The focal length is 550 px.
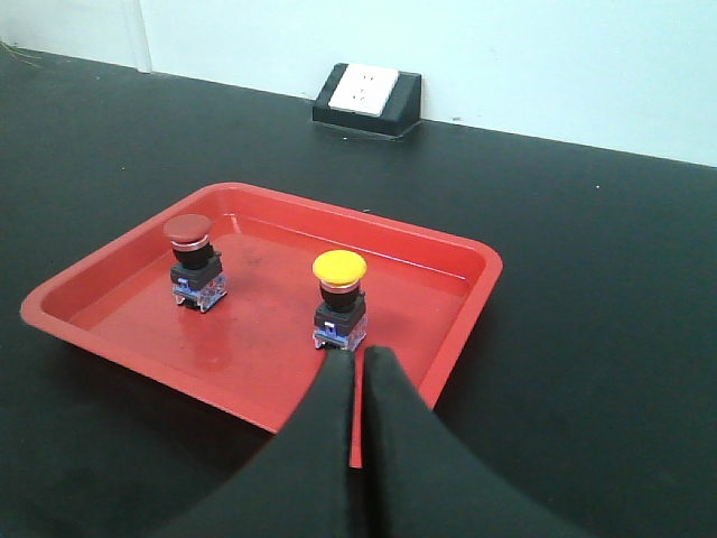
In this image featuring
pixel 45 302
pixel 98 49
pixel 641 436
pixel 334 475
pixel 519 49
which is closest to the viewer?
pixel 334 475

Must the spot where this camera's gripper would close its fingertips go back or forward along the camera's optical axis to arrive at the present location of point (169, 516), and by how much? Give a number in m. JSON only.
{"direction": "forward", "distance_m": 0.209}

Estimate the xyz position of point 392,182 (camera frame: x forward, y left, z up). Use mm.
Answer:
(693, -44, 88)

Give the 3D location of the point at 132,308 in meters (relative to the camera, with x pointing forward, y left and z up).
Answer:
(0.479, 0.193, -0.048)

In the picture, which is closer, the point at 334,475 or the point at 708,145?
the point at 334,475

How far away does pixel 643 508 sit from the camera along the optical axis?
330 millimetres

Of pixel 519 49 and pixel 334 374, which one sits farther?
pixel 519 49

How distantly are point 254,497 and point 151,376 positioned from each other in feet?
1.12

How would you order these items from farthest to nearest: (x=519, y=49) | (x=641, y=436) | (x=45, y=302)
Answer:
(x=519, y=49)
(x=45, y=302)
(x=641, y=436)

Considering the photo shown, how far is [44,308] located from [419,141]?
0.53m

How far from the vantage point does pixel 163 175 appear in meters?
0.71

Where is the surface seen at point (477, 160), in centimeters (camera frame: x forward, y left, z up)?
(74.4, -16.1, 12.3)

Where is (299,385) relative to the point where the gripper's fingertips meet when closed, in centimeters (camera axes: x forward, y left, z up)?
(28.6, 4.2, -6.7)

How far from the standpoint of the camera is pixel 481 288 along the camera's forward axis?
0.46 metres

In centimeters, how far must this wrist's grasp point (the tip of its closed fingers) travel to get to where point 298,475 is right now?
5.0

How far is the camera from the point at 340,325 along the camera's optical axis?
16.24 inches

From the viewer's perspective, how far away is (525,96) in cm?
78.9

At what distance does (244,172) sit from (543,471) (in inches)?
20.16

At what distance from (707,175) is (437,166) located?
335 millimetres

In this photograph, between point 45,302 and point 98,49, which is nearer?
point 45,302

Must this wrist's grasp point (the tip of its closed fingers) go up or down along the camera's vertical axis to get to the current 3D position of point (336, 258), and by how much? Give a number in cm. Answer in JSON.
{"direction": "up", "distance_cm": 2.6}

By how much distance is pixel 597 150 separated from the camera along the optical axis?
765 mm

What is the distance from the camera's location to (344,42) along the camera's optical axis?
87.9 centimetres

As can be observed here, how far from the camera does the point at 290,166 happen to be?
2.397 ft

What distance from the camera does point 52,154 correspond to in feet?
2.50

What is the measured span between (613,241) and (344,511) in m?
0.58

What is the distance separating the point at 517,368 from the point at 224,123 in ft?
2.02
